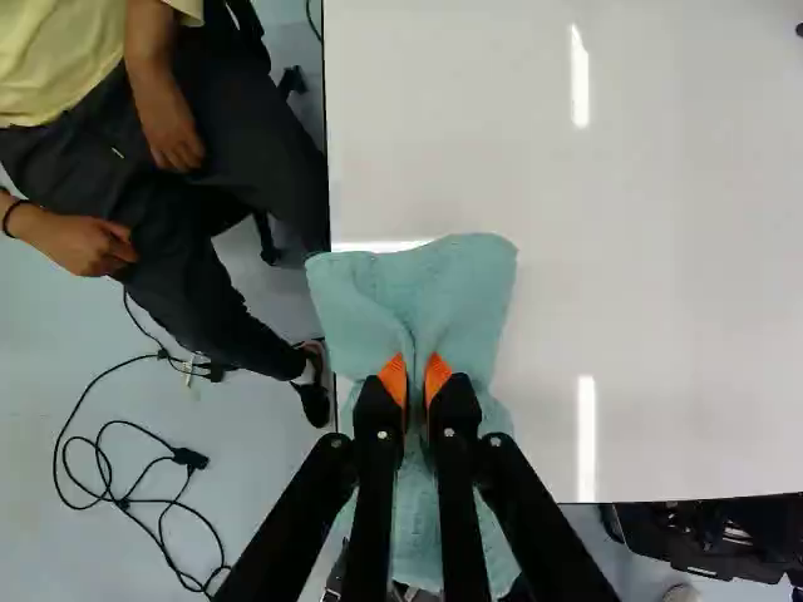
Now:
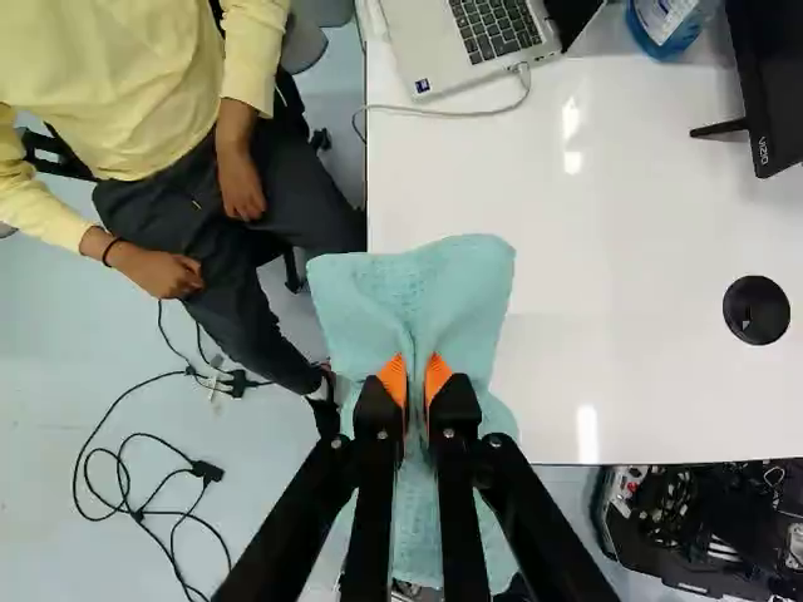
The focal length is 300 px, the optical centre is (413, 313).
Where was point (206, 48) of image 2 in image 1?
out of view
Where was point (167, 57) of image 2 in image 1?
out of view
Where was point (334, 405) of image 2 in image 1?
[322, 390]
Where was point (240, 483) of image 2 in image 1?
[226, 471]
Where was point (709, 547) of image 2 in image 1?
[724, 533]
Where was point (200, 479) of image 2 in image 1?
[183, 467]
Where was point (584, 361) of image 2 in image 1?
[643, 362]
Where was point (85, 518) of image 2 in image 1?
[69, 507]
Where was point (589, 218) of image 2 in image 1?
[657, 149]
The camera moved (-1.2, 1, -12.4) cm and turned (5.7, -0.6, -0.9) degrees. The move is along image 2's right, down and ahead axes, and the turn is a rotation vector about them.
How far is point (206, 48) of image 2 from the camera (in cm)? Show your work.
Match in image 1: out of view, so can't triangulate
Estimated depth ≈ 50.9 cm
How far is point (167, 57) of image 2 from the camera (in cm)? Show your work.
Match in image 1: out of view, so can't triangulate
Estimated depth ≈ 45.2 cm
